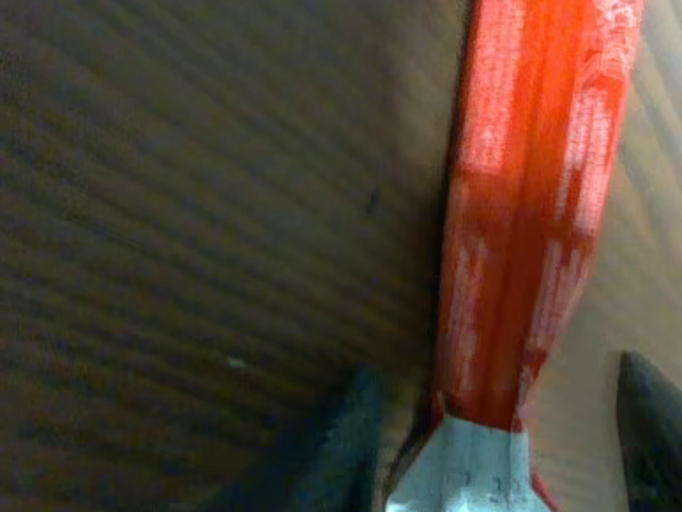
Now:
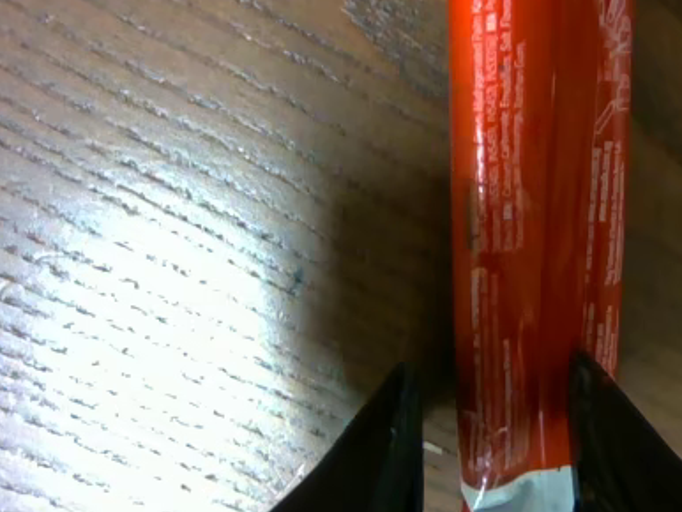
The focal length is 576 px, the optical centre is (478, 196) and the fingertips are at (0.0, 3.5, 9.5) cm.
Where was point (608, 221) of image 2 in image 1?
[585, 161]
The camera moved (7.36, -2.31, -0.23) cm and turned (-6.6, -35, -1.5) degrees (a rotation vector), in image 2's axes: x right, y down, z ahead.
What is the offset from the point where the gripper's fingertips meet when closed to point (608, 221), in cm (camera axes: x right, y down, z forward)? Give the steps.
Match in image 1: (585, 161)
Lens distortion: small
Corrected for the turn = (585, 161) rotated by (6.6, 35, 1.5) degrees = (1075, 73)
Disparity in x = 1075 - 608 = 467 px
Pixels from centre = 1075 - 478 = 597 px
Depth = (focal length * move right - pixels from centre * move ahead) / disparity = (576 * 7.36 - 597 * (-0.23)) / 467 = (4239.36 - (-137.31)) / 467 = 4376.67 / 467 = 9.4 cm
Right of the camera = (x - centre x) * depth / focal length = (608 - 478) * 9.4 / 576 = 2.1 cm
Down from the camera = (y - centre y) * depth / focal length = (221 - 196) * 9.4 / 576 = 0.4 cm
Offset = (right, down, depth) - fingertips = (2.1, 0.4, 9.4) - (0.0, 3.5, 9.5) = (2.1, -3.1, -0.1) cm
Between the fingers? no
